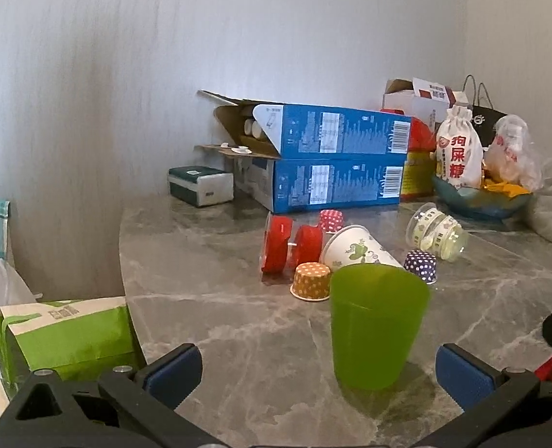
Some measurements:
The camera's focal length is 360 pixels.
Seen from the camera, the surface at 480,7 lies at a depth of 99 centimeters.
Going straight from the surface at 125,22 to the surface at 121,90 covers 16 centimeters.
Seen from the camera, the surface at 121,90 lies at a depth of 71 centimeters.
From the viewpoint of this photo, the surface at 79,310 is 47 centimeters away.
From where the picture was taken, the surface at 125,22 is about 66 centimeters away.
